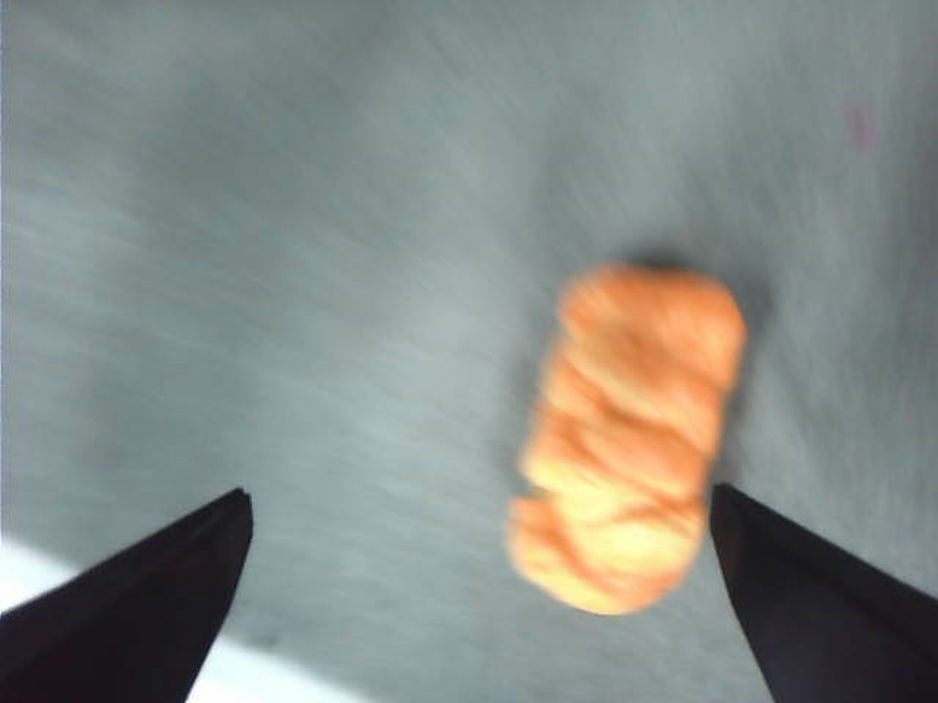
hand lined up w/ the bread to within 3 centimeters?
no
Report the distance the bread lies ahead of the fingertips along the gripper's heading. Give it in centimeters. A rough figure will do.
8 centimeters
